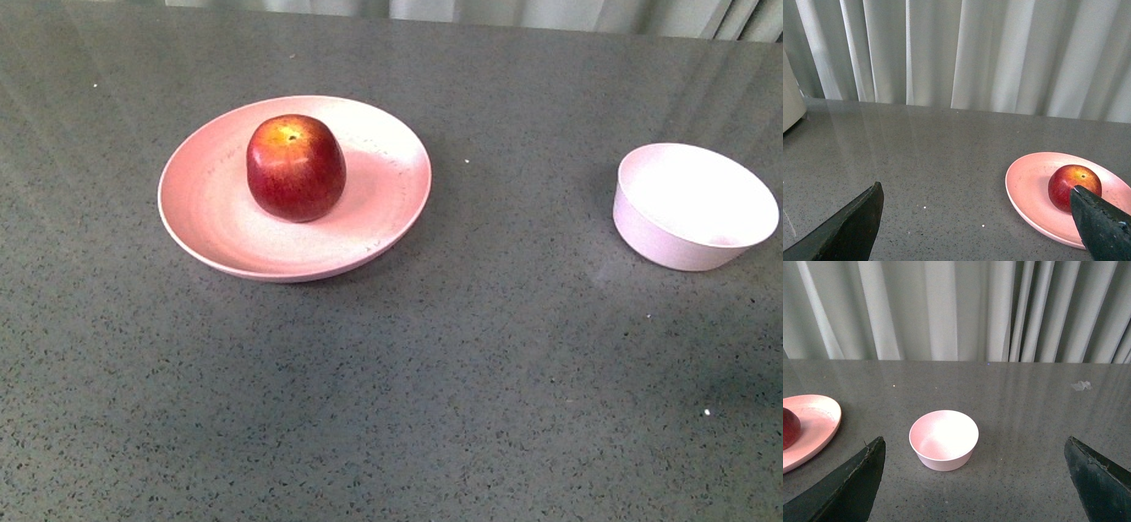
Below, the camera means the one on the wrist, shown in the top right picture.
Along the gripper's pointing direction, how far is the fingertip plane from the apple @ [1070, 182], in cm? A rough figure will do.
about 21 centimetres
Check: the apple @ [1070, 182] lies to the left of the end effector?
no
